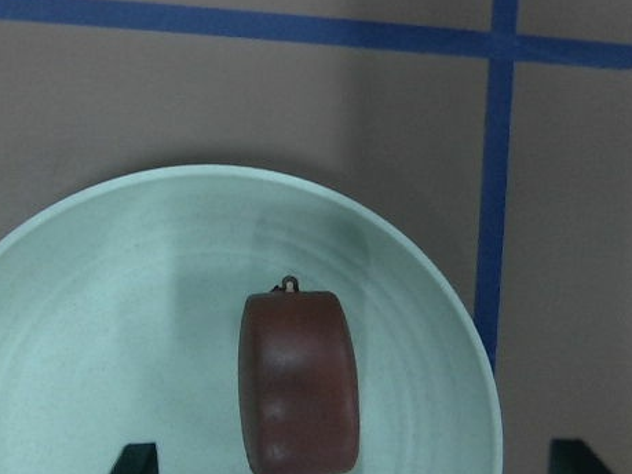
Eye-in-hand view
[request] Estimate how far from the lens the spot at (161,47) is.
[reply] 0.226 meters
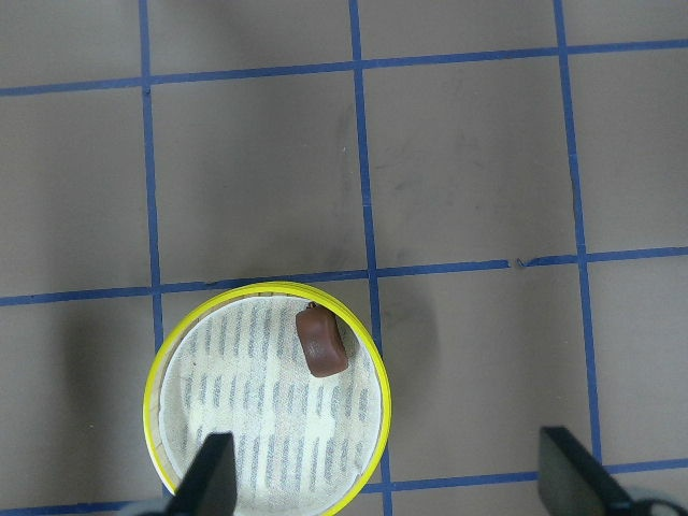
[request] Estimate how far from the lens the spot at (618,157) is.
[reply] 0.567 meters
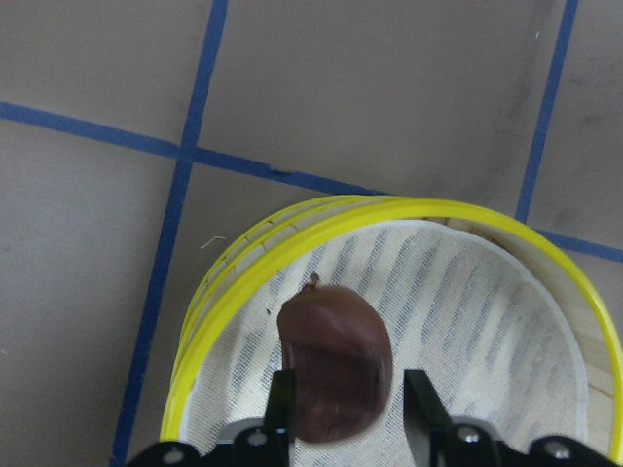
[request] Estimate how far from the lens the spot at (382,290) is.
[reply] 0.232 meters
